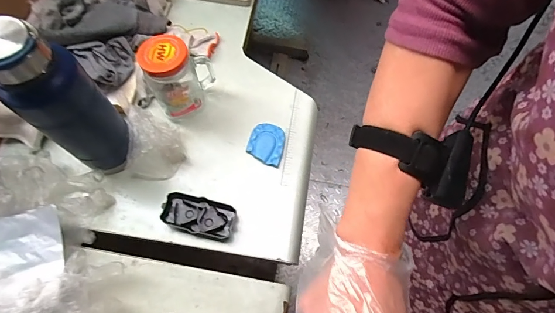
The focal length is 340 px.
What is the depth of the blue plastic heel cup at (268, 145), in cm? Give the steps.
Edge pixels: (274, 124), (261, 162)
True span ≈ 6.9 cm
Span in pixels = √((274 - 261)² + (162 - 124)²) = 40 px
Distance from the camera = focal length × true span / span in pixels = 340 × 6.9 / 40 = 58.6 cm
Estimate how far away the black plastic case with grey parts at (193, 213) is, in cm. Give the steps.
Edge pixels: (162, 206), (235, 225)
True span ≈ 11.7 cm
Span in pixels = √((235 - 162)² + (225 - 206)²) = 75 px
Distance from the camera = focal length × true span / span in pixels = 340 × 11.7 / 75 = 53.0 cm
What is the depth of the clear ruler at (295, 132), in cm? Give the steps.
Edge pixels: (303, 92), (286, 186)
True span ≈ 16.9 cm
Span in pixels = √((303 - 286)² + (186 - 92)²) = 96 px
Distance from the camera = focal length × true span / span in pixels = 340 × 16.9 / 96 = 59.9 cm
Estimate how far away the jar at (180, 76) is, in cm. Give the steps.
Edge pixels: (152, 36), (199, 110)
True span ≈ 14.4 cm
Span in pixels = √((199 - 152)² + (110 - 36)²) = 88 px
Distance from the camera = focal length × true span / span in pixels = 340 × 14.4 / 88 = 55.6 cm
